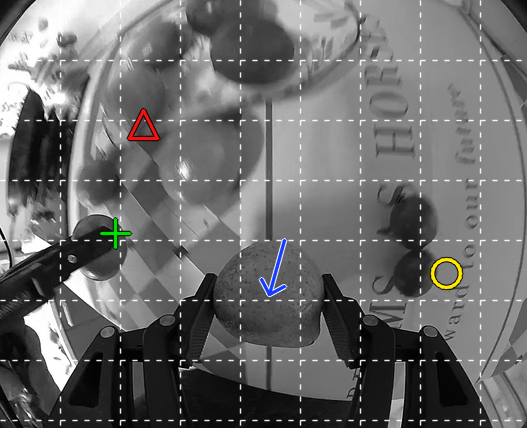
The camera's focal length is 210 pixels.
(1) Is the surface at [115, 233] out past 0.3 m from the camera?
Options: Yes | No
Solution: No
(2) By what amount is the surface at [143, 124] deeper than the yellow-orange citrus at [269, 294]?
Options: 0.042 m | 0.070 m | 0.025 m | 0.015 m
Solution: 0.070 m
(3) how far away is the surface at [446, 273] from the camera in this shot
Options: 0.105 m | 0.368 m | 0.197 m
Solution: 0.105 m
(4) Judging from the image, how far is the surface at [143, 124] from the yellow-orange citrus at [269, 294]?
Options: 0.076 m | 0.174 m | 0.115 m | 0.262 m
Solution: 0.174 m
